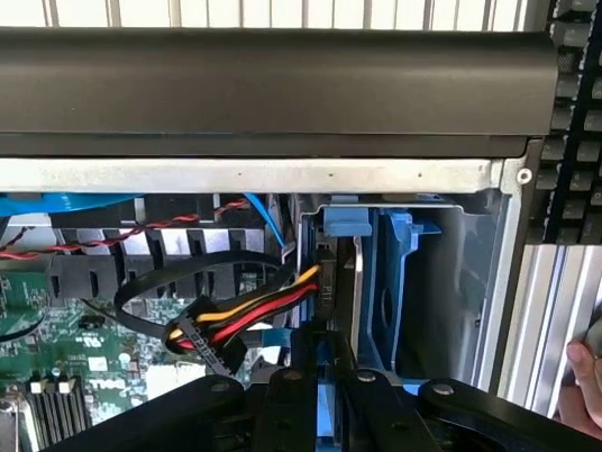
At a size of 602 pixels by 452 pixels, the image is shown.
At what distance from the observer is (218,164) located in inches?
5.36

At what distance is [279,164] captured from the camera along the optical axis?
0.450ft

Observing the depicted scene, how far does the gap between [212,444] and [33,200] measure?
0.336 ft

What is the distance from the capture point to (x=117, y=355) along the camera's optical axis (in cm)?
33.2

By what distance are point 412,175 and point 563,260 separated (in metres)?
0.273

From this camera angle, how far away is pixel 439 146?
0.138 metres

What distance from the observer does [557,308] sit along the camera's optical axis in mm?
364

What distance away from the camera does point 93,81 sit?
0.126 metres

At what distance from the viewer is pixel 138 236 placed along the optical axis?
218 millimetres

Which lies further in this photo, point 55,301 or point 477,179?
point 55,301

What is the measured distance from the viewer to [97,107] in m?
0.128

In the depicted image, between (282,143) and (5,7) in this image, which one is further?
(5,7)

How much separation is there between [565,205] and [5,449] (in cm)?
46.3

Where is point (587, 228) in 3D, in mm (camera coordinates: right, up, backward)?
(195, -2, -304)

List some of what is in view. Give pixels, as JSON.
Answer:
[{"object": "blue-framed disk", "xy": [327, 413]}]

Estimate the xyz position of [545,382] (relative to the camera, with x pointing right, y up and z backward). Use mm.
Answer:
(211, -135, -386)

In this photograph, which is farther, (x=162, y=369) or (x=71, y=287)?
(x=162, y=369)

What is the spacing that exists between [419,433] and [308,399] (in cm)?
2.4
